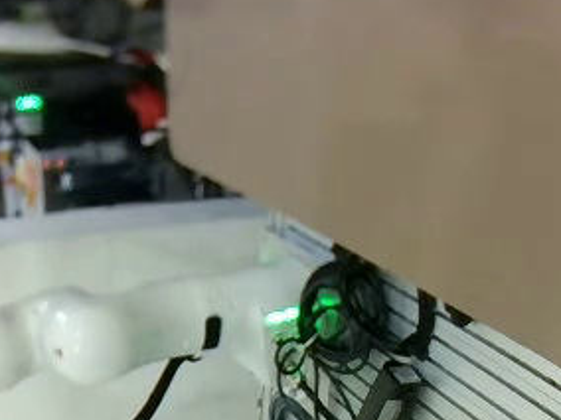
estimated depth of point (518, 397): 64.8 centimetres.
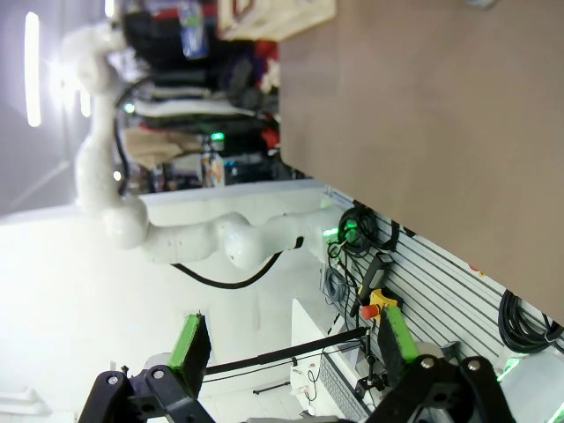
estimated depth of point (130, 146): 147.6 centimetres.
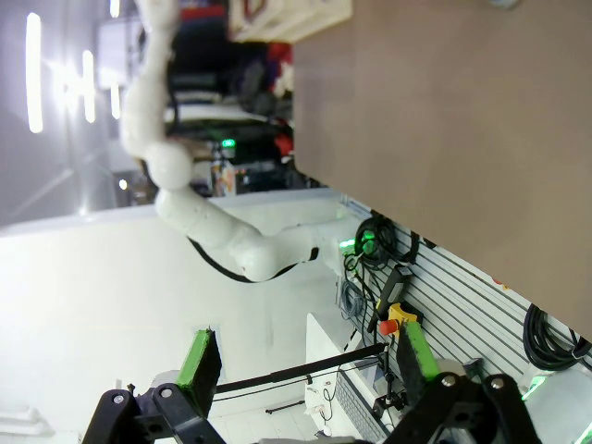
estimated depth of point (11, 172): 169.0 centimetres.
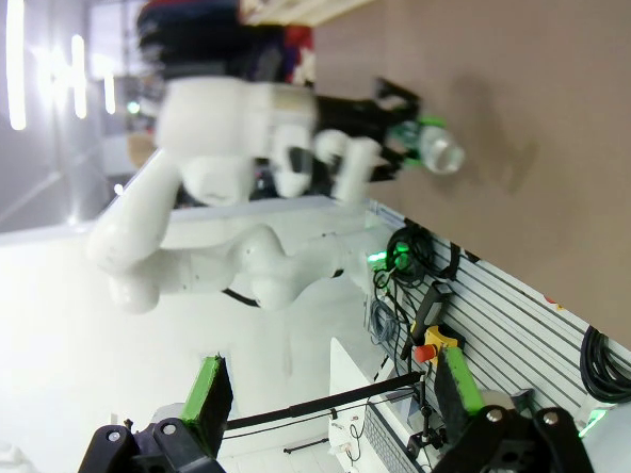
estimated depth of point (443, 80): 52.2 centimetres.
